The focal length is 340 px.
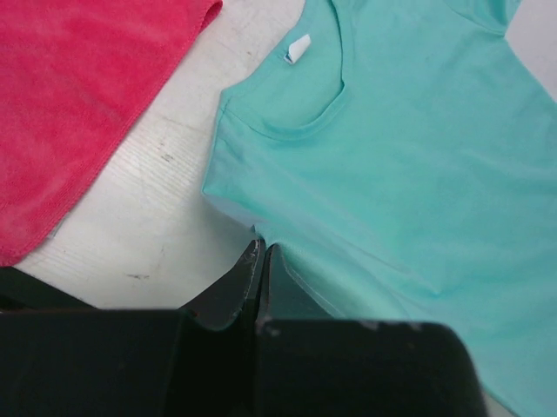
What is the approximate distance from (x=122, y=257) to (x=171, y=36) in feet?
0.64

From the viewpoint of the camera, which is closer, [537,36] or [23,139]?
[23,139]

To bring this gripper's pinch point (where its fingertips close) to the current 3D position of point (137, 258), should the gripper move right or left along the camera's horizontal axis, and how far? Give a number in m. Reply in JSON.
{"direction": "left", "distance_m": 0.114}

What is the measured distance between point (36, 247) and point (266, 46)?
0.890 feet

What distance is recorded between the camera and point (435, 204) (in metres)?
0.39

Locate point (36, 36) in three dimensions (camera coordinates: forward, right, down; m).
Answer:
(0.268, -0.190, -0.139)

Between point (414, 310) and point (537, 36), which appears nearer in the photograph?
point (414, 310)

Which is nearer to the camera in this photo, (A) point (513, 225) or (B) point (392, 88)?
(B) point (392, 88)

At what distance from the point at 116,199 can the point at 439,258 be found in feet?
1.13

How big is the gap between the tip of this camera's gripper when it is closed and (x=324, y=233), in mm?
196

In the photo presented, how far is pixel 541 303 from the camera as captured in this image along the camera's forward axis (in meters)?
0.45

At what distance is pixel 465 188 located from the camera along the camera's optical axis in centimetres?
41.0

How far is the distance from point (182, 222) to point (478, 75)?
0.40 m

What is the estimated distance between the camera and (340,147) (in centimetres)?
35.7

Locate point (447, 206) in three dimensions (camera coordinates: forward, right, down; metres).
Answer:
(0.400, 0.201, -0.007)

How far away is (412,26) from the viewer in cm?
39.5

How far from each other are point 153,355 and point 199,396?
2.0 centimetres

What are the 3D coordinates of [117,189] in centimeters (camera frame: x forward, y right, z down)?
(28.7, -13.4, -1.9)

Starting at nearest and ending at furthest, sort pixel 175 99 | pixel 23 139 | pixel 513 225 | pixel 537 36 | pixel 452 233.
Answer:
pixel 23 139, pixel 175 99, pixel 452 233, pixel 513 225, pixel 537 36

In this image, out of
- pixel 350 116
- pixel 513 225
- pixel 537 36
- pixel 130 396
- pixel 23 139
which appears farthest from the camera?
pixel 537 36

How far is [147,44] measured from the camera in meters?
0.29

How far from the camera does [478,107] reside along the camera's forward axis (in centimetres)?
42.3

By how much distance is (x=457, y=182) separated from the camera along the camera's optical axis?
0.41 m

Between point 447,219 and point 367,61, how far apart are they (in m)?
0.20

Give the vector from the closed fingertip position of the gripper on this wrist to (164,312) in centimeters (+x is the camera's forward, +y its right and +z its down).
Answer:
(-11.5, -0.6, -0.7)

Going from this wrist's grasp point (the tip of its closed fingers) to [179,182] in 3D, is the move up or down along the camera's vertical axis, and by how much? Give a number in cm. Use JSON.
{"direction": "up", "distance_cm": 4.4}

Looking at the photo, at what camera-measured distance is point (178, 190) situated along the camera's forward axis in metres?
0.30
